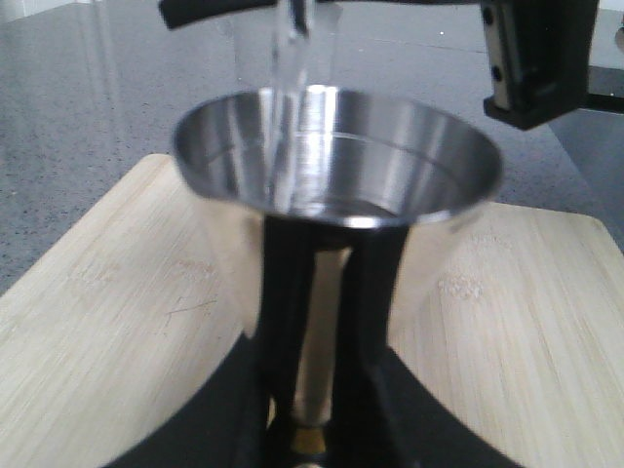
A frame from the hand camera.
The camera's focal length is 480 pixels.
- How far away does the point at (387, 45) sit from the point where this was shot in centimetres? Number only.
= 66.6
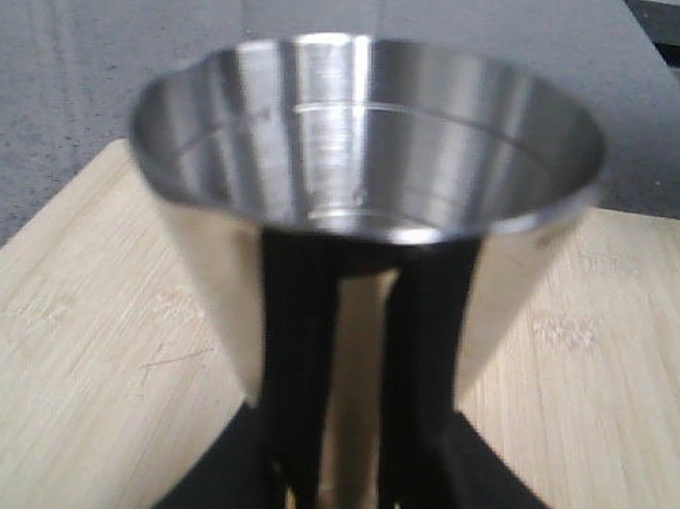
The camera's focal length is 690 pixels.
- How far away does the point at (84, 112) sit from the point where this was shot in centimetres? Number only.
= 36.2
